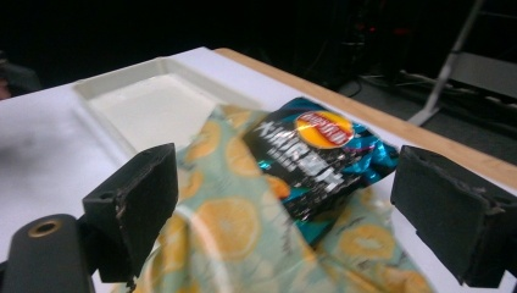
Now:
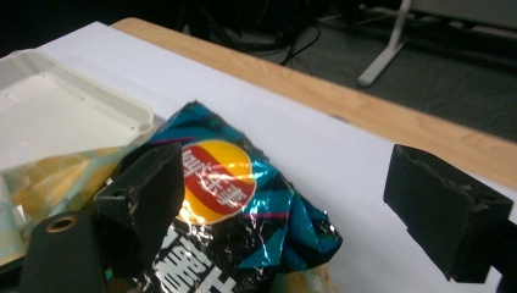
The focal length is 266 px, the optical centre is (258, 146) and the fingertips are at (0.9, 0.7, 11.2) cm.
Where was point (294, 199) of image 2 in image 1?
[377, 142]
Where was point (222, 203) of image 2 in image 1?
[333, 139]
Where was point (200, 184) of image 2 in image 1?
[320, 129]
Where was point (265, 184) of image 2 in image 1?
[359, 133]
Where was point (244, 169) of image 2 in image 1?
[347, 124]
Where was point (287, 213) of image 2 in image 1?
[372, 147]
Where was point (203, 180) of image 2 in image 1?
[322, 127]
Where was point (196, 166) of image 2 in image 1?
[317, 121]
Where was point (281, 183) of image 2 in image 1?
[368, 134]
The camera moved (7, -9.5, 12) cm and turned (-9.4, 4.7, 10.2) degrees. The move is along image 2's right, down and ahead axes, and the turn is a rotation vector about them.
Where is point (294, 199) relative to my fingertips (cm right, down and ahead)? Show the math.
Same point in image 1: (377, 142)
Lens distortion: small
Without the rotation = (377, 142) rotated by (9.4, -4.7, -10.2) degrees = (348, 80)
Parallax in y = 80 - 199 = -119 px
Pixels from centre = 80 - 146 = -66 px
Depth = (focal length × move down - pixels from centre × move ahead) / parallax = (266 × (-9.5) - (-66) × 12) / (-119) = (-2527 - (-792)) / (-119) = -1735 / (-119) = 14.6 cm
Right of the camera = (x - centre x) × depth / focal length = (294 - 258) × 14.6 / 266 = 2.0 cm
Down from the camera = (y - centre y) × depth / focal length = (199 - 146) × 14.6 / 266 = 2.9 cm
From the fingertips = (right, down, depth) - fingertips = (2.0, 2.9, 14.6) - (0.9, 0.7, 11.2) = (1.1, 2.2, 3.4) cm
Between the fingers? no
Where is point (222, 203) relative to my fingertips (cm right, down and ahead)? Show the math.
Same point in image 1: (333, 139)
Lens distortion: small
Without the rotation = (333, 139) rotated by (9.4, -4.7, -10.2) degrees = (305, 84)
Parallax in y = 84 - 203 = -119 px
Pixels from centre = 84 - 146 = -62 px
Depth = (focal length × move down - pixels from centre × move ahead) / parallax = (266 × (-9.5) - (-62) × 12) / (-119) = (-2527 - (-744)) / (-119) = -1783 / (-119) = 15.0 cm
Right of the camera = (x - centre x) × depth / focal length = (222 - 258) × 15.0 / 266 = -2.0 cm
Down from the camera = (y - centre y) × depth / focal length = (203 - 146) × 15.0 / 266 = 3.2 cm
From the fingertips = (right, down, depth) - fingertips = (-2.0, 3.2, 15.0) - (0.9, 0.7, 11.2) = (-2.9, 2.5, 3.8) cm
Between the fingers? no
